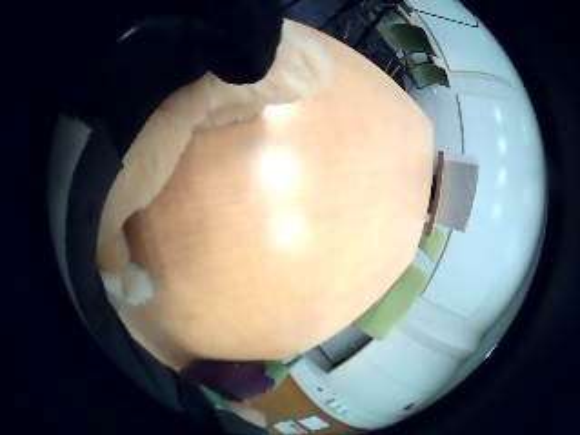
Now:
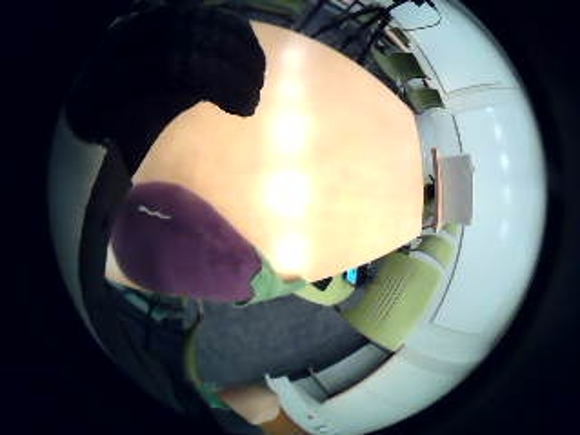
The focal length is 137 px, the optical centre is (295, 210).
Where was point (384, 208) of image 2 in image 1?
[379, 284]
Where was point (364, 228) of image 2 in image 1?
[354, 312]
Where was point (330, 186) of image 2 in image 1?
[320, 320]
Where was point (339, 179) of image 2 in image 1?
[331, 309]
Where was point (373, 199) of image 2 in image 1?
[369, 289]
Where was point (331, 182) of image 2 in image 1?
[322, 316]
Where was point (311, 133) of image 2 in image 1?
[296, 300]
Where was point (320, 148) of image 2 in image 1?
[310, 304]
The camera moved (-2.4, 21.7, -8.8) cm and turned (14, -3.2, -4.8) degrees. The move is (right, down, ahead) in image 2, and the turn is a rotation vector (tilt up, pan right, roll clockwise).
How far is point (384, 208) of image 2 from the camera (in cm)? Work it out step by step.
Same point in image 1: (379, 284)
Lens distortion: too large to triangulate
Estimated depth ≈ 26.1 cm
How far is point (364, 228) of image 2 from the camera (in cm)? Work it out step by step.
Same point in image 1: (354, 312)
Lens distortion: too large to triangulate
Estimated depth ≈ 23.7 cm
